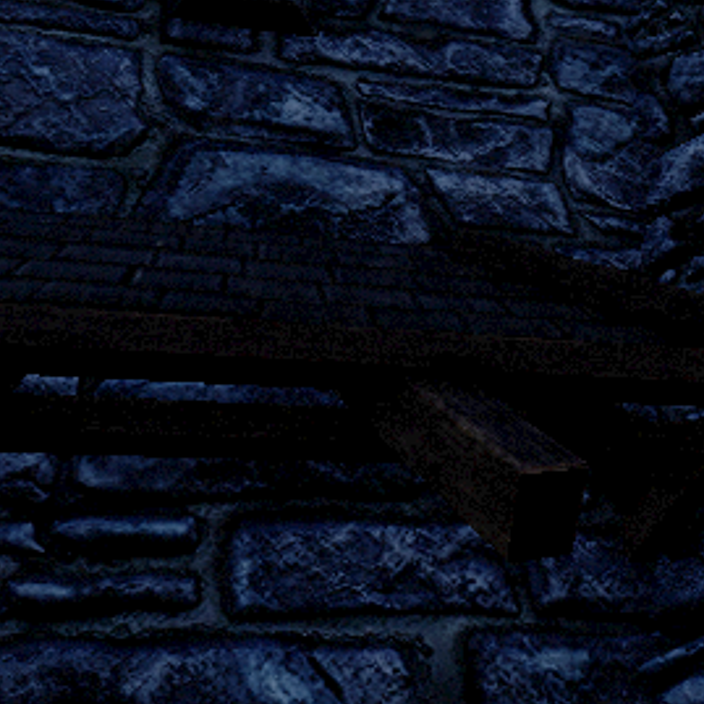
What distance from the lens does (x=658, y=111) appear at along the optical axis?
4.54 meters

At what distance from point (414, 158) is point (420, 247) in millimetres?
700

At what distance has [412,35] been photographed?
4764 millimetres

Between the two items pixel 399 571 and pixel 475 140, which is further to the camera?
pixel 475 140

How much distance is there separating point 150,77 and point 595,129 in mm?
2125

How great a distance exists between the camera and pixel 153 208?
3.71 meters

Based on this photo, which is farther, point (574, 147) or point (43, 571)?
point (574, 147)

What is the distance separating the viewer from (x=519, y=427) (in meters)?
1.68

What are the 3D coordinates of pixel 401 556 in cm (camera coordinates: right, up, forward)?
(17, -70, 276)

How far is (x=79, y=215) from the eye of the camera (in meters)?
3.35

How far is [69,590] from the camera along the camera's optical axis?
258 centimetres

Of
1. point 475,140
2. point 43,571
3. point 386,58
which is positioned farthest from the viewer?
point 386,58

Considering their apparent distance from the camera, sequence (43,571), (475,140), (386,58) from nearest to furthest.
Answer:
(43,571), (475,140), (386,58)

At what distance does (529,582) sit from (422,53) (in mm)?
2968

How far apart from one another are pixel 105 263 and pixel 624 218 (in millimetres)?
2411

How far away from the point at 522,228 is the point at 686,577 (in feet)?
5.96

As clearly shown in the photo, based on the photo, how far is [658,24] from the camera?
507 centimetres

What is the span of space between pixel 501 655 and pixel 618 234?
2207mm

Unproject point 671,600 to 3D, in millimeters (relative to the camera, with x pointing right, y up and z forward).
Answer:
(1098, -849, 2654)

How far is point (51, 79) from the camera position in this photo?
4.15 metres

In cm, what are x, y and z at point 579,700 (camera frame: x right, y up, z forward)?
(73, -112, 246)

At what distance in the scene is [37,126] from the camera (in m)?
3.94
